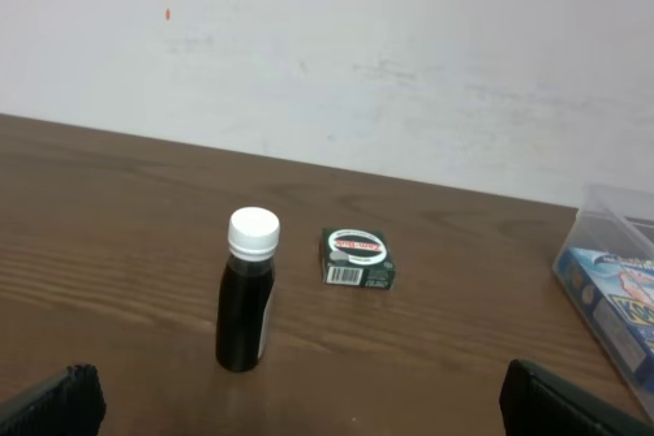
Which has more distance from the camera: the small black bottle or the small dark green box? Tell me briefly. That would be the small dark green box.
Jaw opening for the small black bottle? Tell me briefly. It measures about 3.2 centimetres.
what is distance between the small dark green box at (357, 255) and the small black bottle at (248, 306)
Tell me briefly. Roughly 15.3 centimetres in a straight line.
